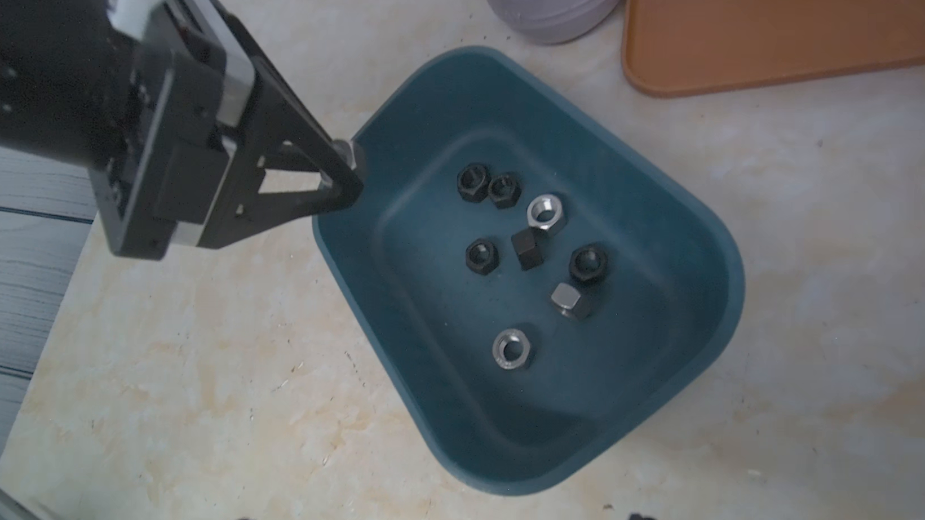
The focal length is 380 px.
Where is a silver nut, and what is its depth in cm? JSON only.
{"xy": [544, 209], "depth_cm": 26.0}
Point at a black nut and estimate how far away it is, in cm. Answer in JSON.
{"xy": [473, 181], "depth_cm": 28.8}
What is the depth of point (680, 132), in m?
0.239
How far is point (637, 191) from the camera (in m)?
0.194
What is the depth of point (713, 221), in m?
0.159
